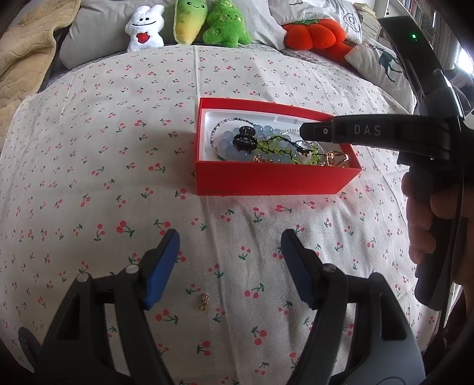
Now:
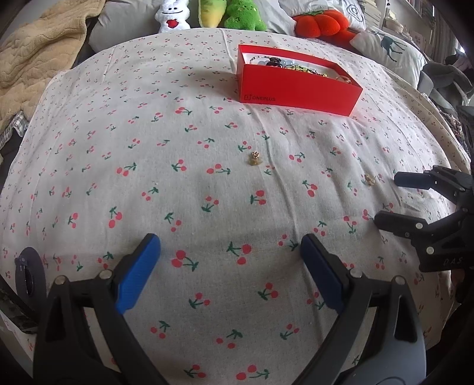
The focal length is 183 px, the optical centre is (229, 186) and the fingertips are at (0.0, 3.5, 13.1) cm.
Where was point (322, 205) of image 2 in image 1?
[267, 351]
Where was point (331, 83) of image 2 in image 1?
[317, 170]
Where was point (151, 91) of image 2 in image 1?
[96, 169]
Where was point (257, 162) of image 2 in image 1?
[206, 308]
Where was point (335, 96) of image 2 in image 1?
[322, 181]
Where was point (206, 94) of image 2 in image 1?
[153, 188]
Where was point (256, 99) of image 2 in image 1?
[217, 193]
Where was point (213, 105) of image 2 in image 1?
[159, 216]
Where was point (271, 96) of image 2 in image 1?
[236, 190]
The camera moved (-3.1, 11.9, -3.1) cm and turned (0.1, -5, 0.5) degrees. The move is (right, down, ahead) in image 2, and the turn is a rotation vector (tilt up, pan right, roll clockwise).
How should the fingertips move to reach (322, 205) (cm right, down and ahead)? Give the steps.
Same point in image 1: (267, 351)
Lens distortion: too large to triangulate
Depth ≈ 13.0 cm
Right of the camera ≈ 7.3 cm
Down from the camera ≈ 1.5 cm
Offset = (right, down, depth) − fingertips = (7.3, 1.5, 13.0) − (0.0, 3.5, 13.1) = (7.3, -2.0, -0.1) cm
Between the fingers? no
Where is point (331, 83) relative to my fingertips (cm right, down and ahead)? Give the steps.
Same point in image 1: (317, 170)
Lens distortion: too large to triangulate
Depth ≈ 18.3 cm
Right of the camera ≈ 13.2 cm
Down from the camera ≈ -13.4 cm
Offset = (right, down, depth) − fingertips = (13.2, -13.4, 18.3) − (0.0, 3.5, 13.1) = (13.2, -16.9, 5.2) cm
Between the fingers? no
